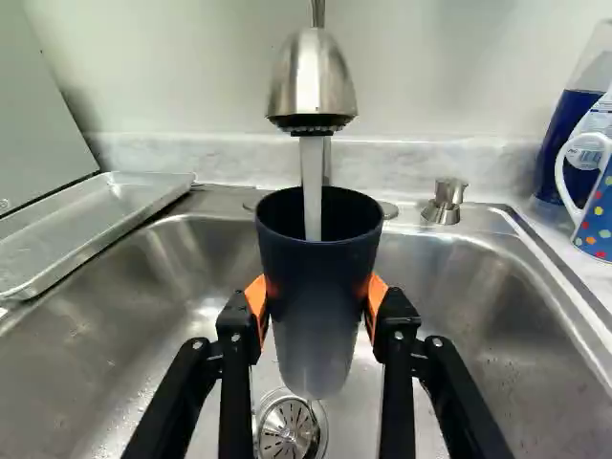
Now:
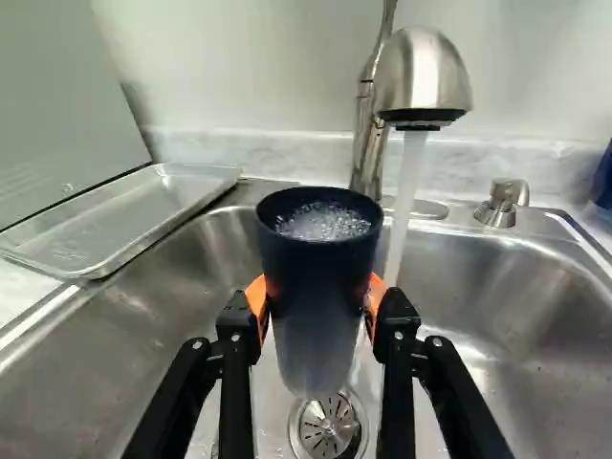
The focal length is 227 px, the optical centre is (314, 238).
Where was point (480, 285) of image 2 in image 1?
[431, 281]
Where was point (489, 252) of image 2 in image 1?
[436, 249]
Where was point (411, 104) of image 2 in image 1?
[297, 110]
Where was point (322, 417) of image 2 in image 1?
[283, 425]
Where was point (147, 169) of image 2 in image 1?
[95, 179]
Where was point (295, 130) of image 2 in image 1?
[248, 133]
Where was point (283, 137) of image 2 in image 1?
[237, 140]
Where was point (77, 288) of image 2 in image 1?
[6, 310]
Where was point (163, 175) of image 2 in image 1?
[112, 184]
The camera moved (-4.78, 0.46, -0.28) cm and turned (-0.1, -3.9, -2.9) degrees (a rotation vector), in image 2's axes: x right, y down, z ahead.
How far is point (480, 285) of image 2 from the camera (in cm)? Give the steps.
In image 1: (431, 281)
Lens distortion: small
Corrected for the turn = (431, 281) rotated by (0.1, 3.9, 2.9) degrees = (449, 289)
Disparity in x = 449 − 480 = -31 px
Pixels from centre = 449 − 314 = 135 px
Depth = (focal length × move right − pixels from centre × move ahead) ÷ disparity = (227 × (-4.78) − 135 × (-0.28)) ÷ (-31) = (-1085.06 − (-37.8)) ÷ (-31) = -1047.26 ÷ (-31) = 33.8 cm
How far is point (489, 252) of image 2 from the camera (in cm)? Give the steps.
In image 1: (436, 249)
Lens distortion: small
Corrected for the turn = (436, 249) rotated by (0.1, 3.9, 2.9) degrees = (456, 256)
Disparity in x = 456 − 489 = -33 px
Pixels from centre = 456 − 314 = 142 px
Depth = (focal length × move right − pixels from centre × move ahead) ÷ disparity = (227 × (-4.78) − 142 × (-0.28)) ÷ (-33) = (-1085.06 − (-39.76)) ÷ (-33) = -1045.3 ÷ (-33) = 31.7 cm
